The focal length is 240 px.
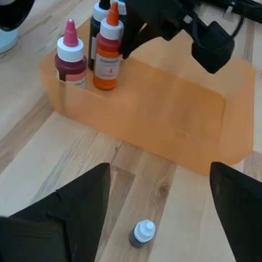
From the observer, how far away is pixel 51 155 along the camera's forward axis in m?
0.276

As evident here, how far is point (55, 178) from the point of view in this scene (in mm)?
260

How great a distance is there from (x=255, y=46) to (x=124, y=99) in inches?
14.93

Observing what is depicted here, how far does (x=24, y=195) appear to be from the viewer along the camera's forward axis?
244mm

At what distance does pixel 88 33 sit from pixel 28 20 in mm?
158

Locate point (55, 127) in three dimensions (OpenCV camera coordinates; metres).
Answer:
(-0.095, -0.004, 0.300)

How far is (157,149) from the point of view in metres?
0.294

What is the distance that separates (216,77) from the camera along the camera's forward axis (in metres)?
0.387

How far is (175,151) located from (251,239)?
0.214 m

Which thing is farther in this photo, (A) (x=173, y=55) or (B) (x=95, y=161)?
(A) (x=173, y=55)

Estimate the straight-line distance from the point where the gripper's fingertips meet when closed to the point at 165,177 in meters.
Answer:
0.182

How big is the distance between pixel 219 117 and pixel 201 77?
0.255 ft

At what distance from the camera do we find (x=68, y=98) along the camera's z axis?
0.281 meters

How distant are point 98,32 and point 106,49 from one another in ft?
0.118

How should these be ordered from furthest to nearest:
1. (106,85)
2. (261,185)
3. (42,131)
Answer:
(106,85), (42,131), (261,185)

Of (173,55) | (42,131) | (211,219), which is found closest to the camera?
(211,219)

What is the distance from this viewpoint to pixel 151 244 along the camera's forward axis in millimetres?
237

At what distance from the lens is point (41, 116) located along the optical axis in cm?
30.6

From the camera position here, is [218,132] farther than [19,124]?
Yes

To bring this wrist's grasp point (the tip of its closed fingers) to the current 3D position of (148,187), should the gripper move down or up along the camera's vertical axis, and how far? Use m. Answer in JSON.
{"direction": "down", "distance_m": 0.046}

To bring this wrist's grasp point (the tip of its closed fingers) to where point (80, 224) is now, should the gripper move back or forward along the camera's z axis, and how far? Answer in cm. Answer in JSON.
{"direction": "back", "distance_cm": 3.8}

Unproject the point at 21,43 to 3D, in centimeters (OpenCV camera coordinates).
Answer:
(-17.5, -14.0, 38.3)

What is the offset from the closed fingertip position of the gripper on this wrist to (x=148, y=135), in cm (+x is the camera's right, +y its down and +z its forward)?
(0.7, -1.6, 16.9)

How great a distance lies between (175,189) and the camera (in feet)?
0.913

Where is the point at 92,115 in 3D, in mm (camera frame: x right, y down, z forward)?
(-46, -19, 289)

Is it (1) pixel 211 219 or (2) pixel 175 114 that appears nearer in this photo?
(1) pixel 211 219

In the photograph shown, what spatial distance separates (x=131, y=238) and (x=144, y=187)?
0.200 ft
